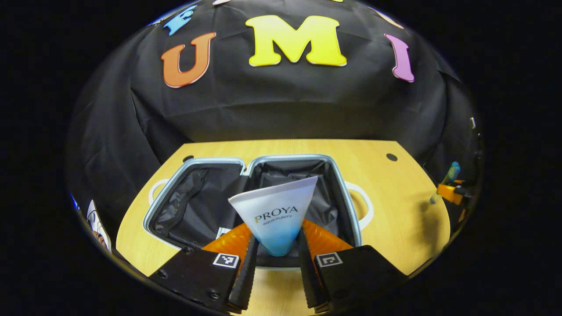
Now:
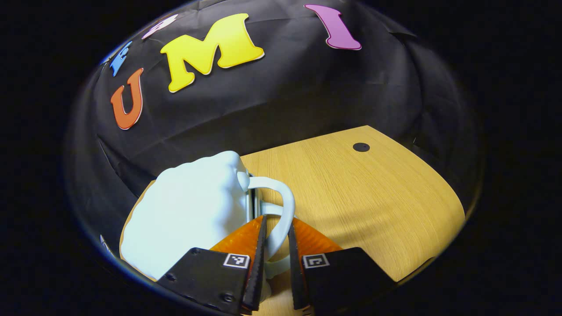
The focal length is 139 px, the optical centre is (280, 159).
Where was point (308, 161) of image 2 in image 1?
[355, 157]
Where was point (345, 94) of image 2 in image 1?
[389, 114]
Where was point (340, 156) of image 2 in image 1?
[376, 159]
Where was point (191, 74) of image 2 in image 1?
[278, 56]
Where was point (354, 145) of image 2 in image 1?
[387, 155]
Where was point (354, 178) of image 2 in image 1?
[385, 176]
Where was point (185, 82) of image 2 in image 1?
[270, 61]
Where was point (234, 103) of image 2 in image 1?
[310, 95]
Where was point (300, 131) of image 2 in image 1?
[349, 132]
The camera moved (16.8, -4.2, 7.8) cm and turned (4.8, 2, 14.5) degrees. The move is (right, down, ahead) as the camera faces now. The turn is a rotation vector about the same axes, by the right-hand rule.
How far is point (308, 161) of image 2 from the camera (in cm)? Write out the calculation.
Same point in image 1: (355, 157)
Lens distortion: too large to triangulate
Depth ≈ 38.1 cm
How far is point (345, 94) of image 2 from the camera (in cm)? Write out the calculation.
Same point in image 1: (389, 114)
Lens distortion: too large to triangulate
Depth ≈ 39.4 cm
